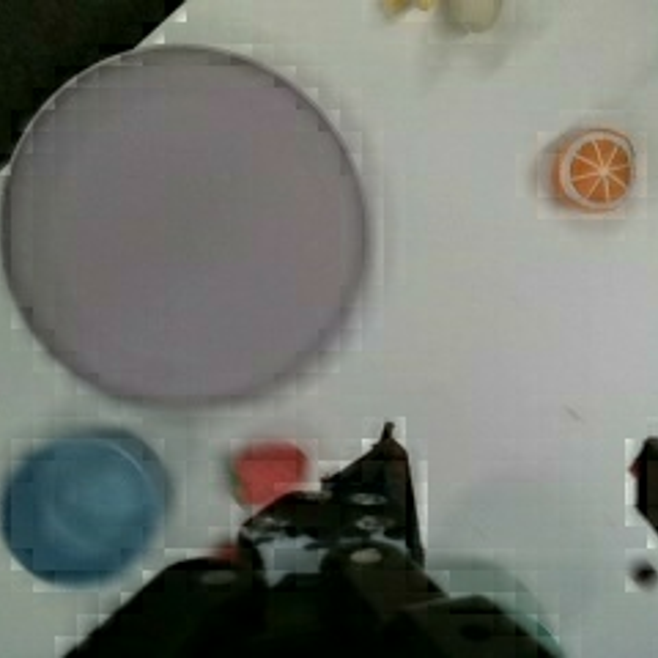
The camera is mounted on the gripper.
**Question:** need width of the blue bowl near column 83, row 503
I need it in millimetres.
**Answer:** 110 millimetres

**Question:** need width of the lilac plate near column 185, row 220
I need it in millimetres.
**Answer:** 244 millimetres

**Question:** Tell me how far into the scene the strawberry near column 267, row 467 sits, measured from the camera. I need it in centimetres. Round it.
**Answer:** 58 centimetres

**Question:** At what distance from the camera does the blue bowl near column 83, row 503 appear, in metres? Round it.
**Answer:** 0.58 metres

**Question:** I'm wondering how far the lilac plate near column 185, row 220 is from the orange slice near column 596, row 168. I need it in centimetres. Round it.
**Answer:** 29 centimetres

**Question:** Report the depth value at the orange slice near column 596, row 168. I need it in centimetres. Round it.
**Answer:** 59 centimetres

